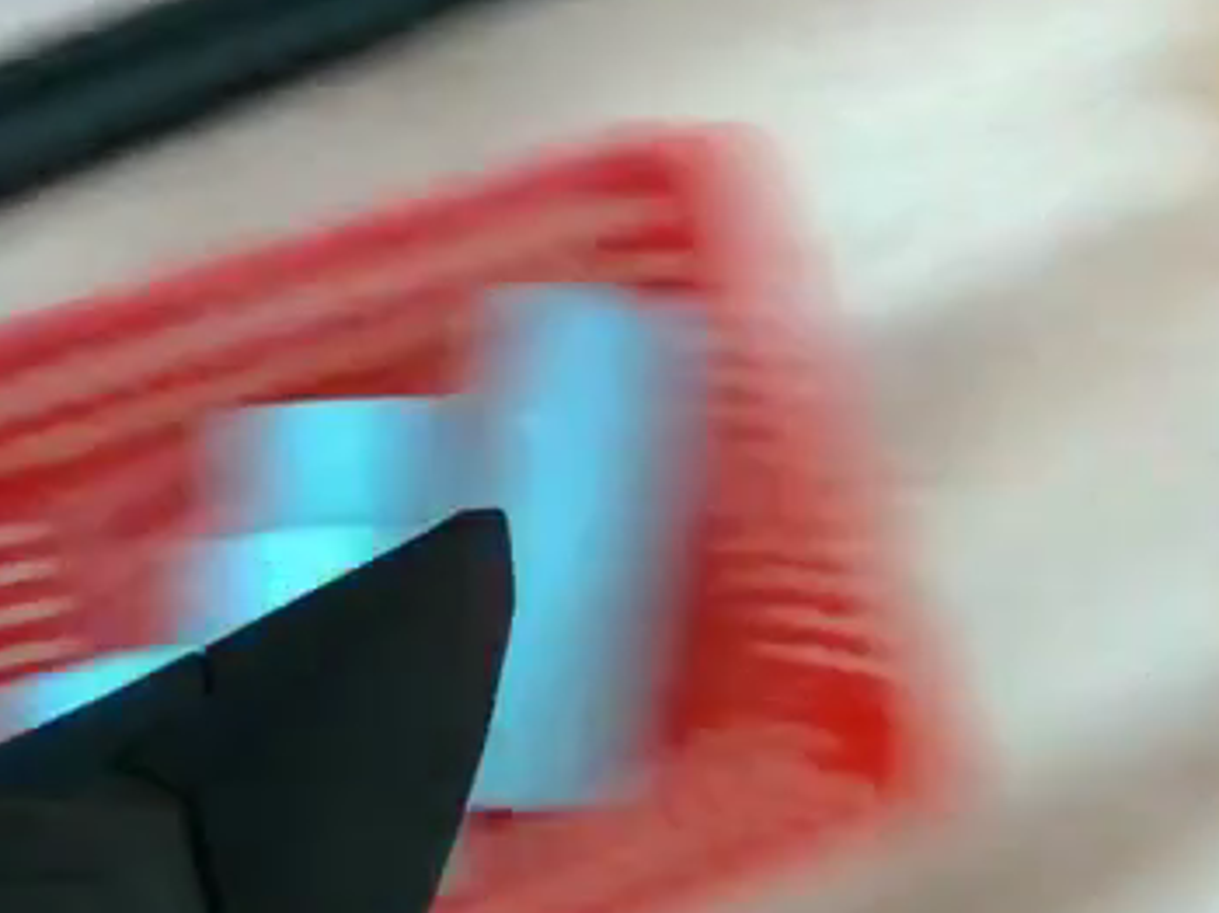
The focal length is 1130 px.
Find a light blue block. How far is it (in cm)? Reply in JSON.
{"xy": [590, 374], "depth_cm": 19.0}
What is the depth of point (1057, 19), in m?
0.247
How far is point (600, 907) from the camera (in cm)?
20.6
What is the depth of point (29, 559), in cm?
19.7
